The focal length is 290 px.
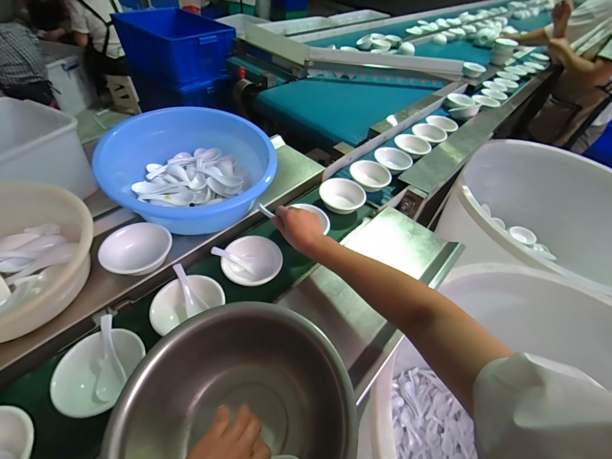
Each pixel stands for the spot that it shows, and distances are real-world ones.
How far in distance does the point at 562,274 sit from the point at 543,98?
1134mm

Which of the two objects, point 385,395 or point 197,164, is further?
point 197,164

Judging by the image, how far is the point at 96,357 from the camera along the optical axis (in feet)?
1.436

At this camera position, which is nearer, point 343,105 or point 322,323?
point 322,323

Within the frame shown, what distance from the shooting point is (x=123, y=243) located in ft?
1.635

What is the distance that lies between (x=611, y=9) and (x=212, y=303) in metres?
2.144

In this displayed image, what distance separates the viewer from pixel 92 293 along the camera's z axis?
0.492 metres

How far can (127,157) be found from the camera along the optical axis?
0.598m

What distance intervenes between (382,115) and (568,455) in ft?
3.863

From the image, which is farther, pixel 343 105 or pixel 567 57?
pixel 567 57

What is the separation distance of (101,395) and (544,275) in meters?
1.069

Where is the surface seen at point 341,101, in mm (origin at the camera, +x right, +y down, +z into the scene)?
(149, -534, 1194)

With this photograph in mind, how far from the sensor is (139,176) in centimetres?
62.7

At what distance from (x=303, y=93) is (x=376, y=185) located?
2.225 ft

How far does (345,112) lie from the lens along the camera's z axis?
3.654ft

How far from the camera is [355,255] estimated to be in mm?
455

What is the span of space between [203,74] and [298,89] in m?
0.588

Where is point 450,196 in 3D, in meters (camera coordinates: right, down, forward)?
(0.560, -0.127, 1.110)

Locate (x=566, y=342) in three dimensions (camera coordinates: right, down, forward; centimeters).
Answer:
(67.8, 29.5, 74.5)

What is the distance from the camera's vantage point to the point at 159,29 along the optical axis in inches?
60.13

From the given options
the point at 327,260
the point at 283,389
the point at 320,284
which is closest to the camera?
the point at 283,389

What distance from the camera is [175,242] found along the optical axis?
56.5cm

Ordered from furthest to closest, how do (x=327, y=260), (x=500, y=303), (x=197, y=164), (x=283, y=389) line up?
(x=500, y=303) > (x=197, y=164) > (x=327, y=260) > (x=283, y=389)
